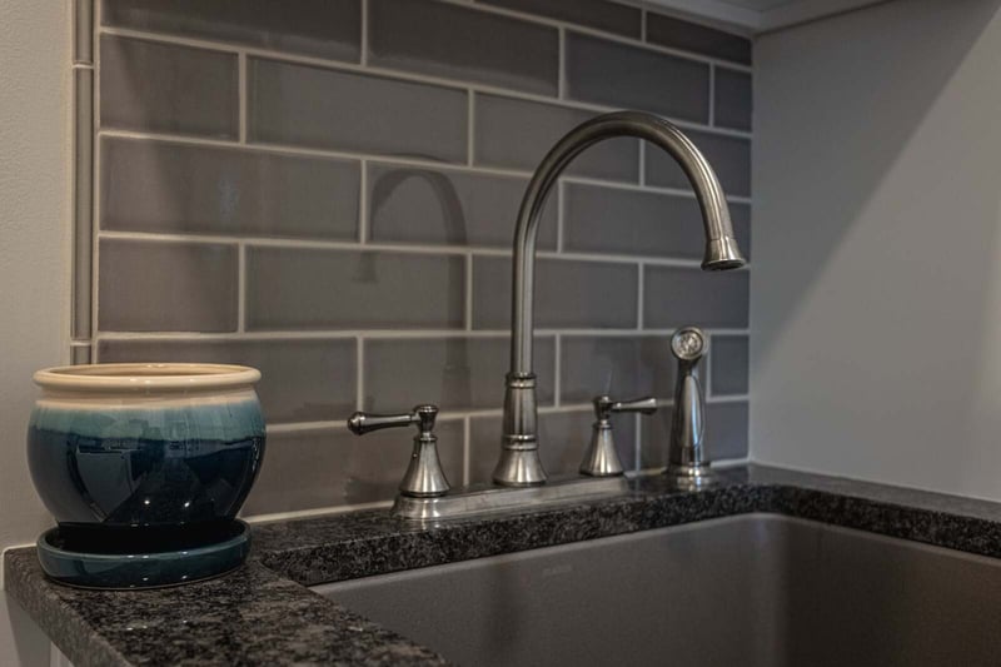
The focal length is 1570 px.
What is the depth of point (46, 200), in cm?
119.4
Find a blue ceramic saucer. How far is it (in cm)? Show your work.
Position in the image: (140, 562)
Edge pixels: (40, 562), (248, 552)
Apparent size = sqrt((248 - 40)^2 + (562 - 552)^2) = 208 px
True size ≈ 14.2 cm
Depth = focal length * true size / apparent size = 1570 * 14.2 / 208 = 107.2 cm
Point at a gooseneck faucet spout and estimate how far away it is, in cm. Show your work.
Position in the image: (523, 273)
Edge pixels: (493, 476), (666, 123)
Apparent size = sqrt((666 - 493)^2 + (476 - 123)^2) = 393 px
True size ≈ 33.9 cm
Depth = focal length * true size / apparent size = 1570 * 33.9 / 393 = 135.4 cm
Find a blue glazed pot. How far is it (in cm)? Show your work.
Position in the image: (145, 447)
Edge pixels: (28, 459), (263, 437)
Apparent size = sqrt((263 - 28)^2 + (459 - 437)^2) = 236 px
True size ≈ 16.0 cm
Depth = focal length * true size / apparent size = 1570 * 16.0 / 236 = 106.4 cm
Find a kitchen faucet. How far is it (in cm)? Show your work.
Position in the image: (521, 378)
Edge pixels: (479, 513), (686, 138)
Apparent size = sqrt((686 - 479)^2 + (513 - 138)^2) = 428 px
True size ≈ 36.9 cm
Depth = focal length * true size / apparent size = 1570 * 36.9 / 428 = 135.4 cm
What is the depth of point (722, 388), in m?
1.620
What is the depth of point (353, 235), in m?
1.329
